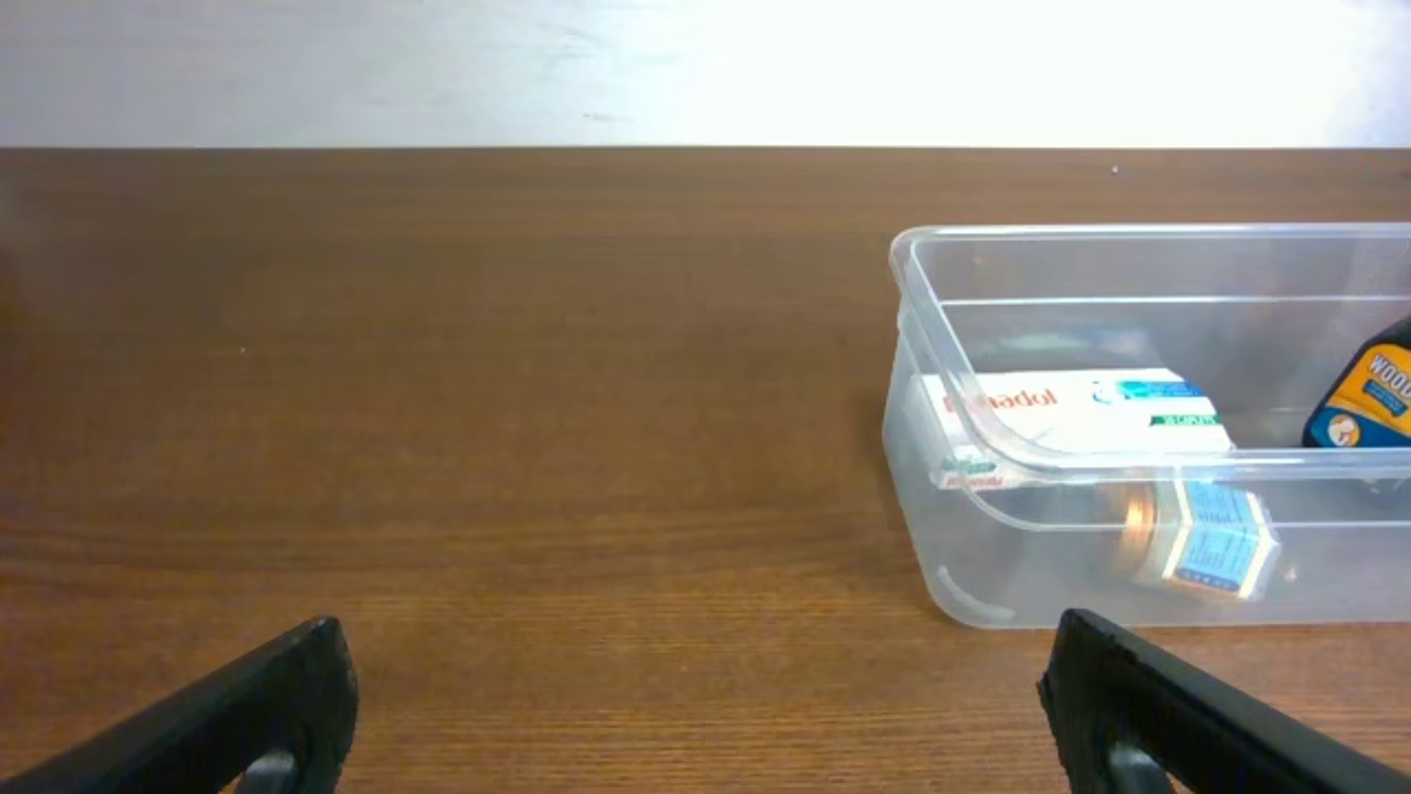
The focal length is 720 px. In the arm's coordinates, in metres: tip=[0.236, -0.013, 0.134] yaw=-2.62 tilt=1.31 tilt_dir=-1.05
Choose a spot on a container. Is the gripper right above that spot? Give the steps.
Container: at (1242, 307)
Spot straight below the gripper: below the image
Gap right in the image ≈ 0.236 m
Gap up in the image ≈ 0.212 m
Image right, in the arm's axes = (cos(yaw), sin(yaw)) = (cos(-2.62), sin(-2.62)) = (-0.867, -0.498)
Image up, in the arm's axes = (-sin(yaw), cos(yaw)) = (0.498, -0.867)
Move = gap right * image right + gap up * image up = 0.236 * (-0.867, -0.498) + 0.212 * (0.498, -0.867) = (-0.099, -0.301) m
Goal = tip + move = (0.236, -0.013) + (-0.099, -0.301) = (0.137, -0.314) m
Distance to move = sqrt((-0.099)^2 + (-0.301)^2) = 0.317 m
Lined up (within 0.02 m)? 0.317 >= 0.02, so no
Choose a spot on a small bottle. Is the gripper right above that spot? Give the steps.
Small bottle: at (1359, 417)
Spot straight below the gripper: below the image
Gap right in the image ≈ 0.268 m
Gap up in the image ≈ 0.165 m
Image right, in the arm's axes = (cos(yaw), sin(yaw)) = (cos(-2.62), sin(-2.62)) = (-0.867, -0.498)
Image up, in the arm's axes = (-sin(yaw), cos(yaw)) = (0.498, -0.867)
Move = gap right * image right + gap up * image up = 0.268 * (-0.867, -0.498) + 0.165 * (0.498, -0.867) = (-0.150, -0.277) m
Goal = tip + move = (0.236, -0.013) + (-0.150, -0.277) = (0.086, -0.290) m
Distance to move = sqrt((-0.150)^2 + (-0.277)^2) = 0.315 m
Lined up (within 0.02 m)? 0.315 >= 0.02, so no
